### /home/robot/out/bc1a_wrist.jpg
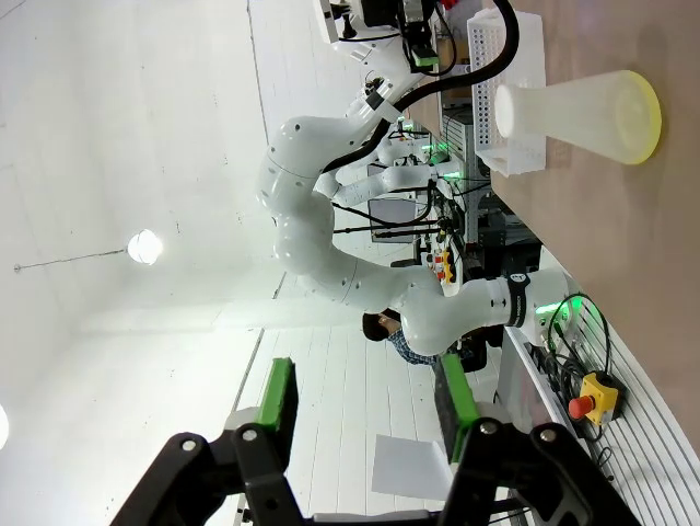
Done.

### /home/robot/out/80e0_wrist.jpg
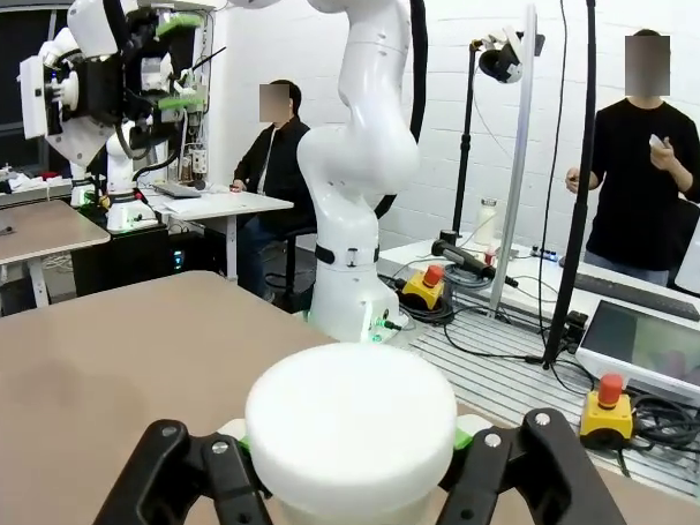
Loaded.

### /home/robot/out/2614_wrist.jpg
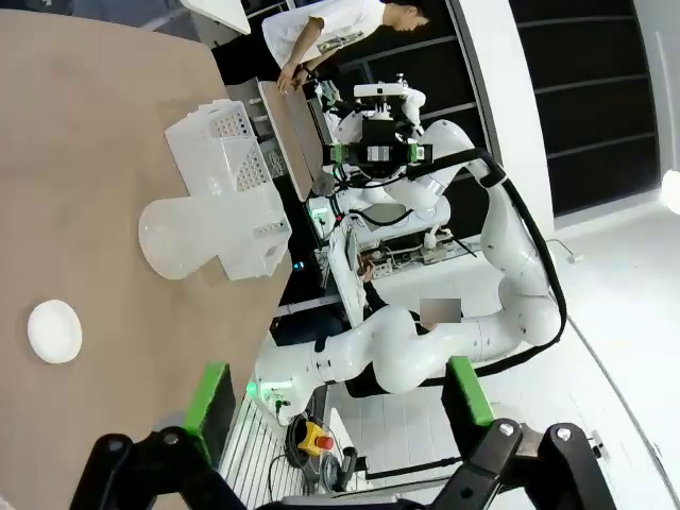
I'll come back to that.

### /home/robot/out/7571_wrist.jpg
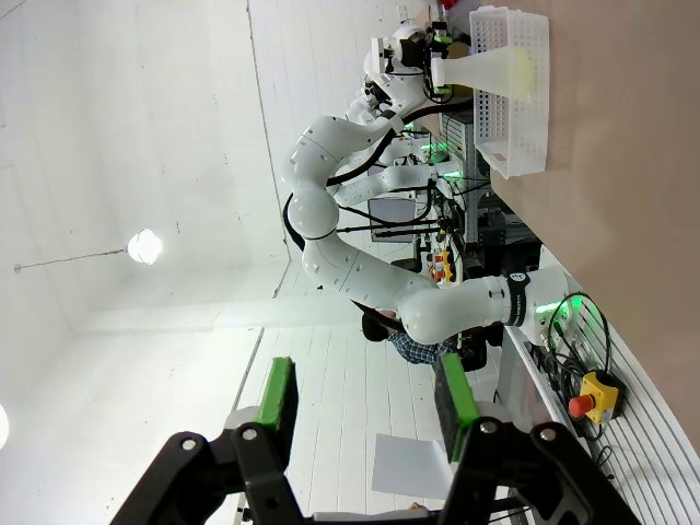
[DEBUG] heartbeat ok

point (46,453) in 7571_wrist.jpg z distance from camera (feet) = 7.6
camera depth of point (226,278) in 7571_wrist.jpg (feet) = 16.1
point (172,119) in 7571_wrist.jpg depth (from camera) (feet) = 13.7
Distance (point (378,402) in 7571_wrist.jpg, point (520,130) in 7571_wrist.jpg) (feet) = 8.5
